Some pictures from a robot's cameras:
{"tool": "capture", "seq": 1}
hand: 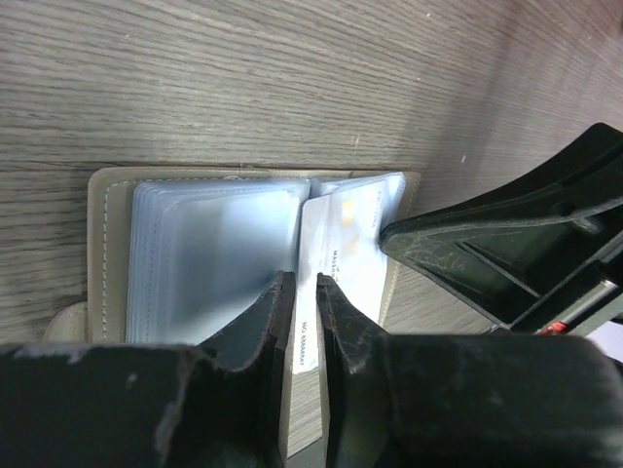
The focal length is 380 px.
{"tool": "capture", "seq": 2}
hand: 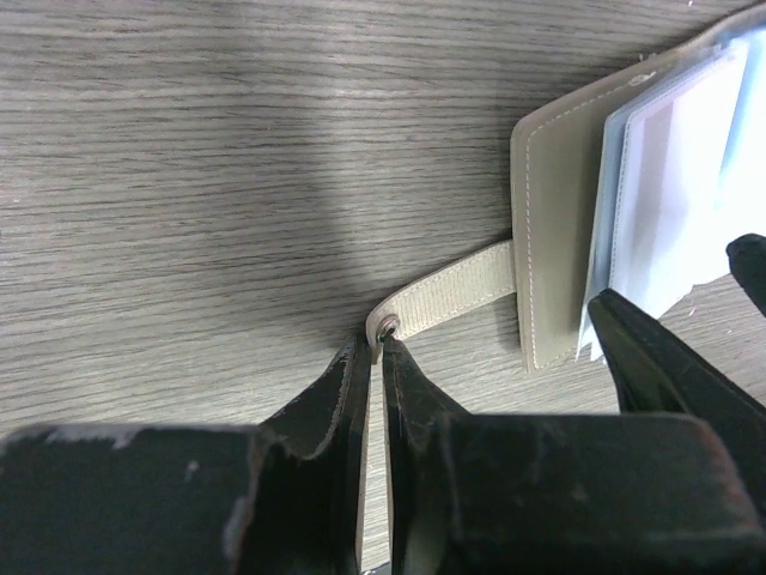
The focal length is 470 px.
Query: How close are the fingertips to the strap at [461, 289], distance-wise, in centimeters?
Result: around 3.5 cm
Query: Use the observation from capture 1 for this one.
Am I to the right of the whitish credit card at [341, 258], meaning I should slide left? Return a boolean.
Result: false
